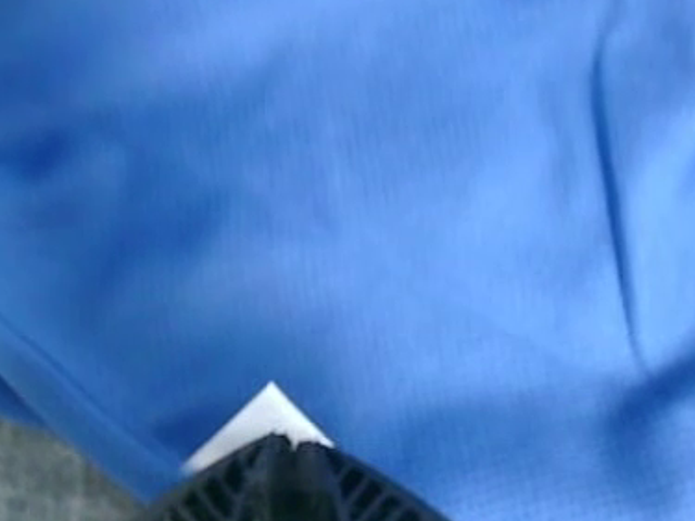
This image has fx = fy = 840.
What's the distance from my viewpoint to point 475,468 (m)? Roughly is fine. Leave out the unit.
0.14
What's the z-distance of point 573,356 from the camera (m)? Roughly is fine. Leave out the unit.
0.14
Give an estimate of the distance between point 573,356 and point 462,123. (Unit: m) Roughly is fine. Leave out the unit.
0.05
From where this photo was taken, how far away is point 462,123 (m)? Roughly is fine. Leave out the unit.
0.15
Please tell me the depth of point 466,21 as seen from the camera. (Unit: m) Roughly is fine. Leave out the unit.
0.15
So how far is point 382,101 from point 466,21 (m)? Roughly is fine. Leave out the unit.
0.02
Find the real distance, not the image one, between point 590,71 and point 440,464. (Unit: m) Roughly is fine. Leave out the unit.
0.08
How far back from the lens is point 440,464 (m)? Roughly is fine. Leave out the unit.
0.14
